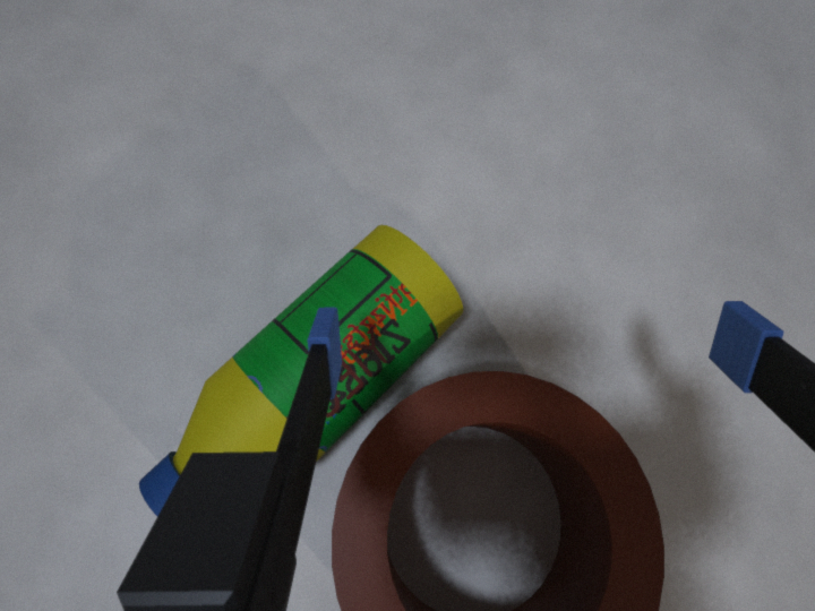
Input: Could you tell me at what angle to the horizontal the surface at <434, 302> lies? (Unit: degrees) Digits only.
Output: 39
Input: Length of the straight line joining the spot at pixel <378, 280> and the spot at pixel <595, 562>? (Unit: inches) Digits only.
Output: 5.0
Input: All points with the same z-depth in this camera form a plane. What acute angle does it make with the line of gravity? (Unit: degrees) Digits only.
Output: 74
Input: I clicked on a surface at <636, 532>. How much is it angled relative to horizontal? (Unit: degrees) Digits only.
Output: 0
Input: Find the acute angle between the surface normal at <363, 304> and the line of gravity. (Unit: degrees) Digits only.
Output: 2
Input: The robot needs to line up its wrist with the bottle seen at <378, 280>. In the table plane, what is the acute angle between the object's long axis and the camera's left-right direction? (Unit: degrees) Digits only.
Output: 46
